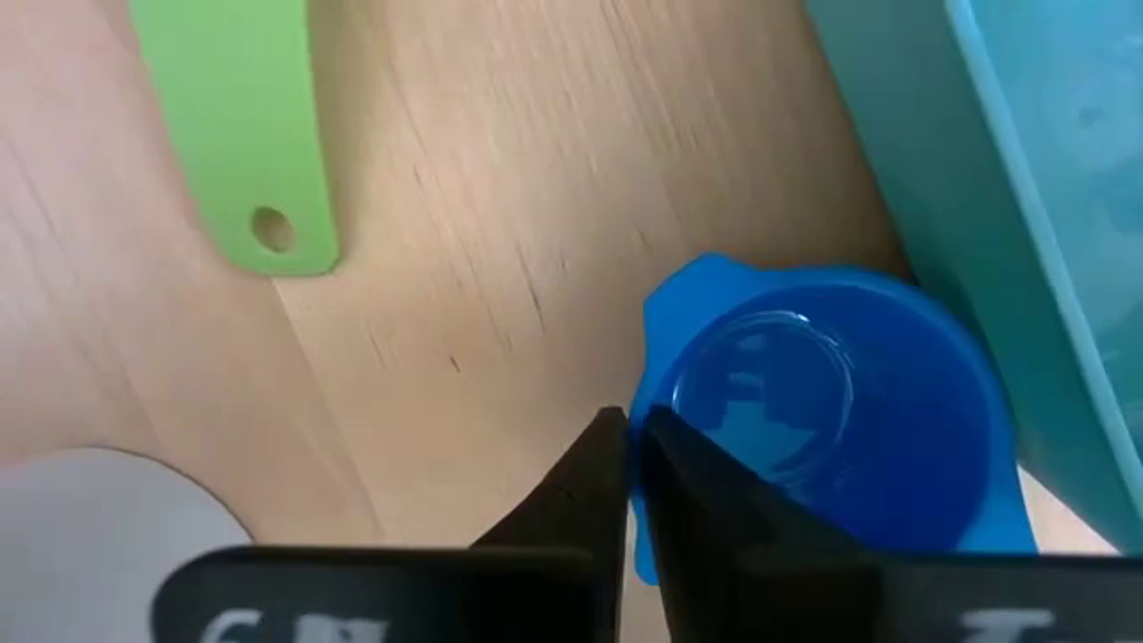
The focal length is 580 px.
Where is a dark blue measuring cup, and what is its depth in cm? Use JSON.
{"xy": [815, 365], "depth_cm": 12.6}
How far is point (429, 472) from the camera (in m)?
0.139
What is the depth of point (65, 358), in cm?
14.3
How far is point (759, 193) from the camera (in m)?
0.123
